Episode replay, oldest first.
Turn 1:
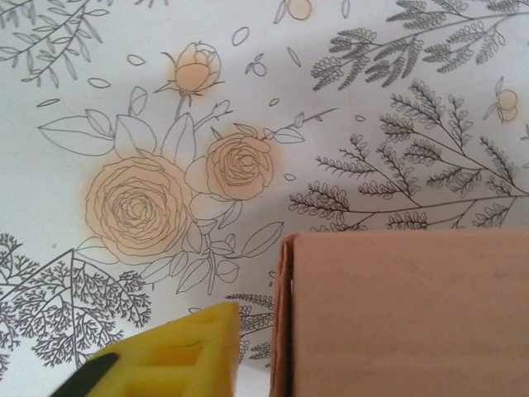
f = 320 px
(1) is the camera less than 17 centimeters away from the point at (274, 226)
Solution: Yes
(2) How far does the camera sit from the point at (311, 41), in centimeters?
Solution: 12.6 centimeters
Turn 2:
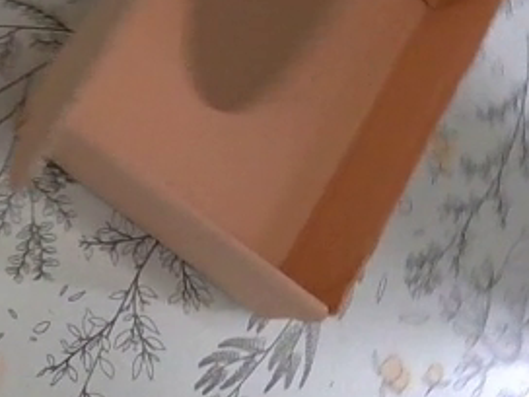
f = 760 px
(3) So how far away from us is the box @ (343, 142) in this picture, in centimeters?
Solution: 28.2 centimeters
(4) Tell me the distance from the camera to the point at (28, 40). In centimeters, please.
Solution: 22.9 centimeters
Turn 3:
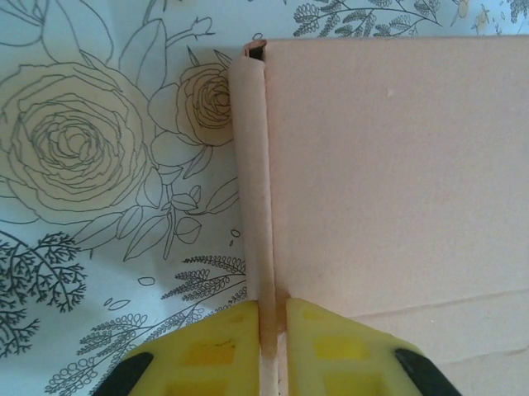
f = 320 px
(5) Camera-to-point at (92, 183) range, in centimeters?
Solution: 8.7 centimeters
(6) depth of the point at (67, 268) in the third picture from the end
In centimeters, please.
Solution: 12.1 centimeters
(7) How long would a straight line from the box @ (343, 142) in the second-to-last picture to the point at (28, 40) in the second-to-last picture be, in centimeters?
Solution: 11.8 centimeters
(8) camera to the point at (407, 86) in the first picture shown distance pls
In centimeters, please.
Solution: 13.3 centimeters
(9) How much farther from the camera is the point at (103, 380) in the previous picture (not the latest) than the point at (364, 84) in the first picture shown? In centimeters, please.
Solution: 9.9 centimeters
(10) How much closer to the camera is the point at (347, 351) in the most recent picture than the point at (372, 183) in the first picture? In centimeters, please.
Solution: 6.5 centimeters
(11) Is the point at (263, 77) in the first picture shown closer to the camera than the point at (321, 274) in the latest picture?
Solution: No
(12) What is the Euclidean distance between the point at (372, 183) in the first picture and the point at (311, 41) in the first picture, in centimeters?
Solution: 6.2 centimeters
